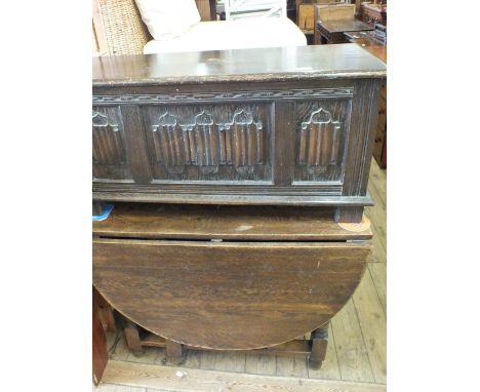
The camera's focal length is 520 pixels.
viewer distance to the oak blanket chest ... 5 feet.
